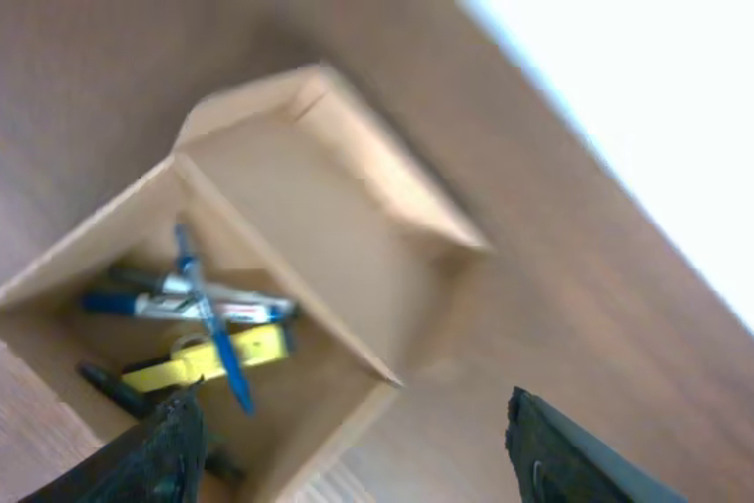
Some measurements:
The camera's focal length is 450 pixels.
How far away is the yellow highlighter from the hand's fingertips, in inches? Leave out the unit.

10.1

